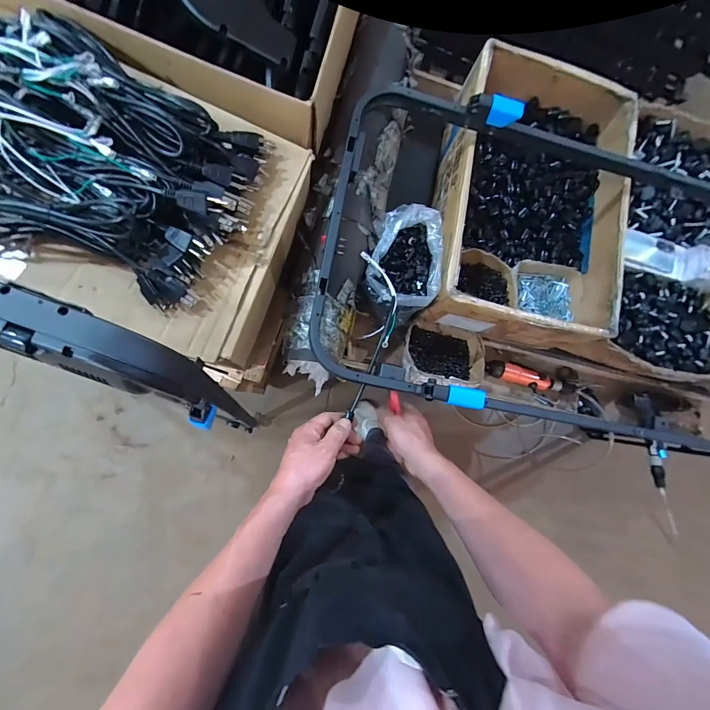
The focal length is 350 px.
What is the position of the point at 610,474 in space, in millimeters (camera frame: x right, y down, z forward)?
(918, 430, 1272)

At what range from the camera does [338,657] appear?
30.9cm

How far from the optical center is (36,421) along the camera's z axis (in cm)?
126.1

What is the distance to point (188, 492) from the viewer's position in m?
1.361

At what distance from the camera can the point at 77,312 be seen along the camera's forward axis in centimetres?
32.7

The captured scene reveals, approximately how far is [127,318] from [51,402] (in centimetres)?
114.9

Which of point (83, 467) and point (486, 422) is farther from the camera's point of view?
point (486, 422)

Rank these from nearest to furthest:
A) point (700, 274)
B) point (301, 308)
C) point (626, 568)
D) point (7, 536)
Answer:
point (301, 308) → point (700, 274) → point (7, 536) → point (626, 568)

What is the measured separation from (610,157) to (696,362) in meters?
0.500

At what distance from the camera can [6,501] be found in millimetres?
1269

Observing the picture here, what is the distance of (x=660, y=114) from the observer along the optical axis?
0.834 metres

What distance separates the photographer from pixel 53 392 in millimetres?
1264

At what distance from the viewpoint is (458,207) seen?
637 mm

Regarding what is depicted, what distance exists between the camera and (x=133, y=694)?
0.309 metres

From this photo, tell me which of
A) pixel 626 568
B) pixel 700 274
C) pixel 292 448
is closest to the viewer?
pixel 292 448

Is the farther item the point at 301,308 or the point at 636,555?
the point at 636,555

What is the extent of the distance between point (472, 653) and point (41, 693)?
1750 millimetres

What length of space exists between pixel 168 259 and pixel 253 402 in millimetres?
966

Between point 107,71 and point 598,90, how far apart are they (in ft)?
2.911

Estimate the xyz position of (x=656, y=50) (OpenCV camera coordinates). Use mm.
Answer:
(1340, -1351, 1572)

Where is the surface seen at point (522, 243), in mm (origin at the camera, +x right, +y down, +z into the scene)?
(385, -256, 812)

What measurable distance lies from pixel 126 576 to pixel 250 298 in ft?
4.443

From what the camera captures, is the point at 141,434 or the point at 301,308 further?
the point at 141,434
